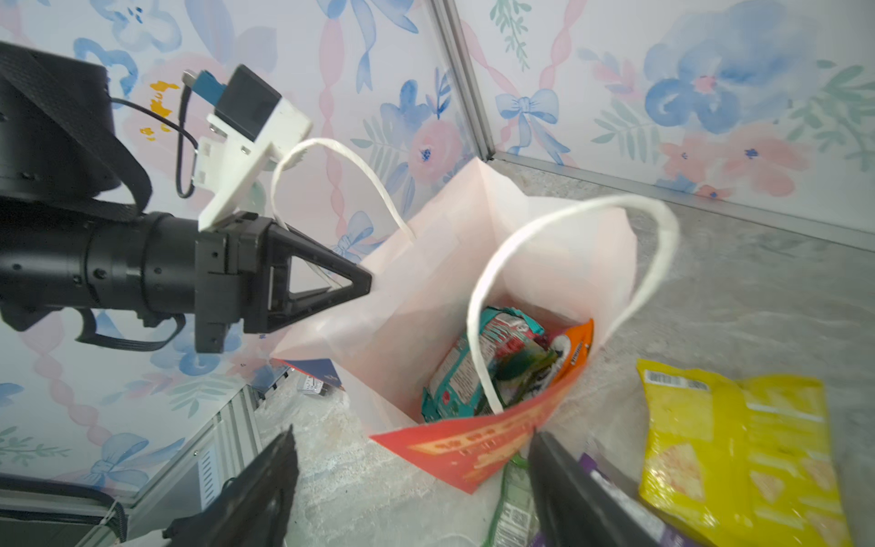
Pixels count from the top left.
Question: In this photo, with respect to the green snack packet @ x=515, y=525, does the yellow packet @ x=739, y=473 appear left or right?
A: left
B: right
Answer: B

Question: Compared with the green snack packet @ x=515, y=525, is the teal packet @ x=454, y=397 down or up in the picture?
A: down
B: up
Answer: B

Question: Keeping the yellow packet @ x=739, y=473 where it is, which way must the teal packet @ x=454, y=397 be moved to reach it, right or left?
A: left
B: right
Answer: B

